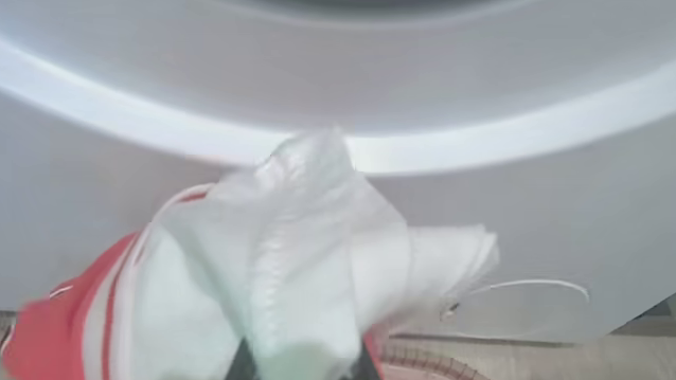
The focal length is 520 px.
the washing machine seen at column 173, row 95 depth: 250 millimetres
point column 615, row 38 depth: 231 millimetres
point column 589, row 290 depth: 382 millimetres
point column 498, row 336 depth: 449 millimetres
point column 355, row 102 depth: 257 millimetres
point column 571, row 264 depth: 350 millimetres
